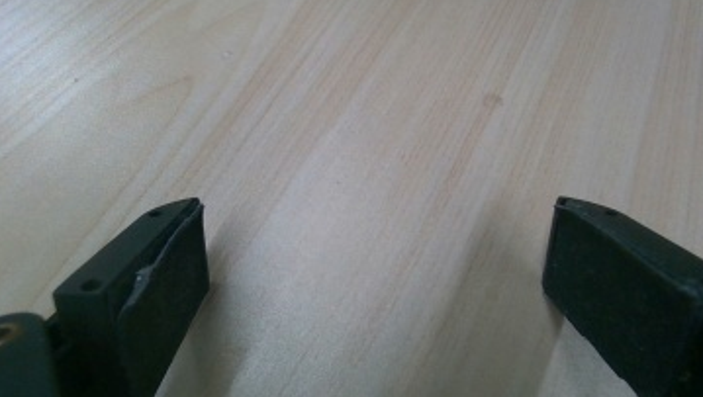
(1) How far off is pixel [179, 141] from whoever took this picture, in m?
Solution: About 0.12 metres.
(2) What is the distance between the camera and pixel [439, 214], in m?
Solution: About 0.11 metres.
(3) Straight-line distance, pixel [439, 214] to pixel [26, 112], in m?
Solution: About 0.13 metres.
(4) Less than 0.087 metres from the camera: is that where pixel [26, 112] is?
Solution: No.
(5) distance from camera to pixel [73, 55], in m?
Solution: About 0.14 metres.
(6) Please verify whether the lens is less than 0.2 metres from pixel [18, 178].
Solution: Yes.
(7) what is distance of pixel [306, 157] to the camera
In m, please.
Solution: About 0.12 metres.
